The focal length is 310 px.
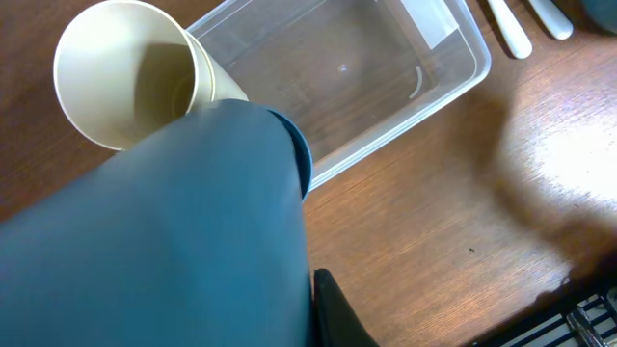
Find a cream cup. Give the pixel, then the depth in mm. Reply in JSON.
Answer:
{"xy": [126, 82], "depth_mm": 227}

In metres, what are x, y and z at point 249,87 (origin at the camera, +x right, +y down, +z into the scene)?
(-0.074, -0.107, 0.385)

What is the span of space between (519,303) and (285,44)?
0.432 meters

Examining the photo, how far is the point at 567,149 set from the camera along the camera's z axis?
37.1 cm

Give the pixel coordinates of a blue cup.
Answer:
(183, 240)

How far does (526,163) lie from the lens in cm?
37.5

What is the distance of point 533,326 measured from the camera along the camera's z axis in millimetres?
377

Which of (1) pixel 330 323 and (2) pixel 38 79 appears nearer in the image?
(1) pixel 330 323

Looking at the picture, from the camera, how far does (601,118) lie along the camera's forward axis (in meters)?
0.366

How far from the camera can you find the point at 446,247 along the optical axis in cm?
38.9

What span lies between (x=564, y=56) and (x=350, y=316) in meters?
0.449

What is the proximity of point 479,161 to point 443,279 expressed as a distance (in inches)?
6.02

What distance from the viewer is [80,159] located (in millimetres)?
404

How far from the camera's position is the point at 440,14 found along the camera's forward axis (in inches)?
12.02

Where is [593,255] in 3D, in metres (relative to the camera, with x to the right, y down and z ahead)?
(0.347, 0.100, 0.379)

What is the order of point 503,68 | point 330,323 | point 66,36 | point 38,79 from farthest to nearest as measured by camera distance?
point 38,79 → point 503,68 → point 66,36 → point 330,323

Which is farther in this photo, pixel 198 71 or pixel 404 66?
pixel 404 66

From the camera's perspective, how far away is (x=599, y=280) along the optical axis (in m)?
0.379

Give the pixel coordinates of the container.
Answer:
(453,82)

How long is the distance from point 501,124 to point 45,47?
1.895 feet
